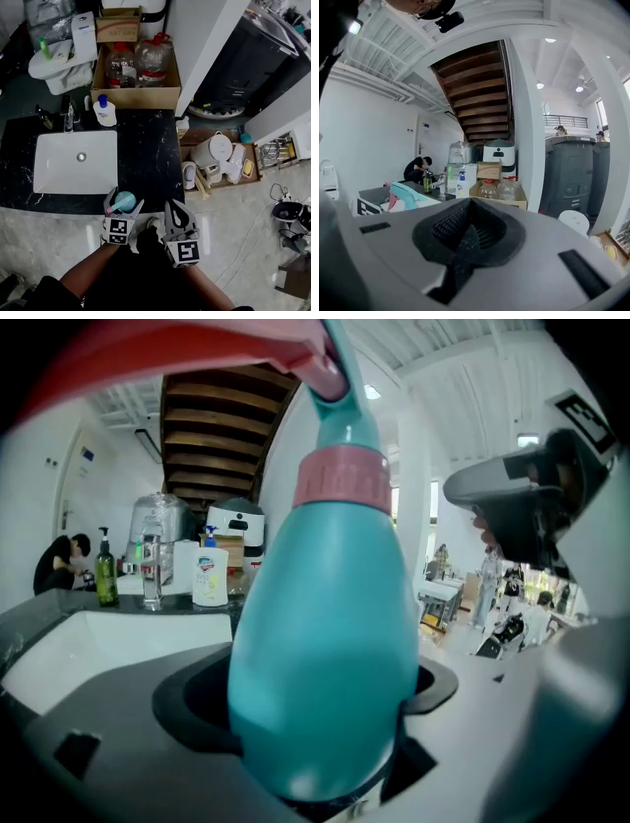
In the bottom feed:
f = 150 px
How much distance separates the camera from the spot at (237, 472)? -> The spot at (237, 472) sits about 1.66 m away.
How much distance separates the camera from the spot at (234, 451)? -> The spot at (234, 451) sits about 1.32 m away.
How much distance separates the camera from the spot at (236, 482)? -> The spot at (236, 482) sits about 1.76 m away.
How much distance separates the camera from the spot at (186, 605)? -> The spot at (186, 605) sits about 0.30 m away.
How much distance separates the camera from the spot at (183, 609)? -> The spot at (183, 609) sits about 0.28 m away.
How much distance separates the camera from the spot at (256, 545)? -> The spot at (256, 545) sits about 1.28 m away.
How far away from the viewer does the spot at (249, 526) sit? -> The camera is 1.20 m from the spot at (249, 526).
